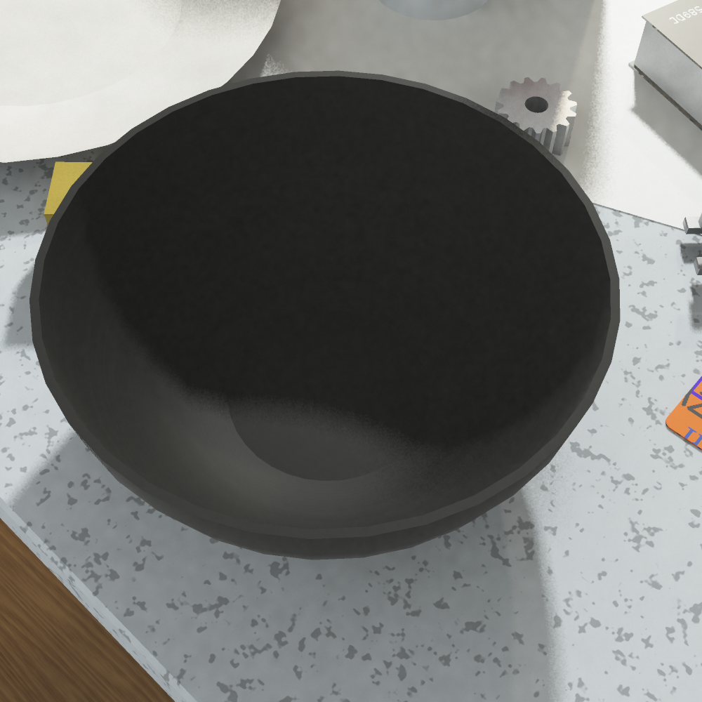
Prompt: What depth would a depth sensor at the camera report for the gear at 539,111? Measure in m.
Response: 0.492 metres

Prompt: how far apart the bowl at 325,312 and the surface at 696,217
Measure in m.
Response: 0.163 metres

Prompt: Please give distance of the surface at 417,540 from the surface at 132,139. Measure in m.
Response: 0.178 metres

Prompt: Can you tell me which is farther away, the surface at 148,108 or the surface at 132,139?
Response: the surface at 148,108

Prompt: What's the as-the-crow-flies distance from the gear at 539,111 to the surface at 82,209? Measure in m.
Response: 0.221 metres

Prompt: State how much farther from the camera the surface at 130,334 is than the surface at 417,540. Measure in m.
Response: 0.084 metres

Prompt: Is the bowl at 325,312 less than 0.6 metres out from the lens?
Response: yes

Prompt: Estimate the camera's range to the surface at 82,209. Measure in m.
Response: 0.376 metres

